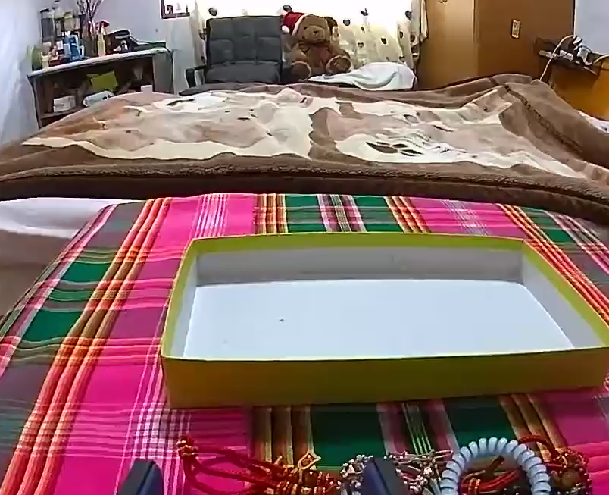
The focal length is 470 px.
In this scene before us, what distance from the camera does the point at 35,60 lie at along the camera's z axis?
6.960 feet

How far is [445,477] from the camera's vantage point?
0.187 meters

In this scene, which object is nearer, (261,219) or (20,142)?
(261,219)

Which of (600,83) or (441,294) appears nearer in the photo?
(441,294)

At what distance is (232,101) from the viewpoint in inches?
61.48

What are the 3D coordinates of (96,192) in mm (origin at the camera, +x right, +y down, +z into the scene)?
(-304, -92, 645)

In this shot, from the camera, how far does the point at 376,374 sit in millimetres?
228

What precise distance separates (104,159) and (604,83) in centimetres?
187.1

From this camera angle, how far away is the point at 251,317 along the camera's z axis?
0.307 meters

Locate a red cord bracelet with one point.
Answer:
(236, 473)

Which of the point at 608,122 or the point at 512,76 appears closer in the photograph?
the point at 608,122

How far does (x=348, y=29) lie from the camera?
255.2cm

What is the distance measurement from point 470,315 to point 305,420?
158mm

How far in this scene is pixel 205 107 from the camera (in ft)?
4.813

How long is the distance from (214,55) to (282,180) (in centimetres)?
213.6

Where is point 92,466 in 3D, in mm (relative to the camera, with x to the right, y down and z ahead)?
(-102, 102, 189)

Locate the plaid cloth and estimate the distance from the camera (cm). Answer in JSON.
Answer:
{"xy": [115, 402], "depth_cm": 23.0}

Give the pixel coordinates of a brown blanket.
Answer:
[306, 146]

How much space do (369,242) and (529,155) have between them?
97.0 cm

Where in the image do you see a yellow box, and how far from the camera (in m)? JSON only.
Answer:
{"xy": [382, 371], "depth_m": 0.227}

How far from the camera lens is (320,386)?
229 millimetres
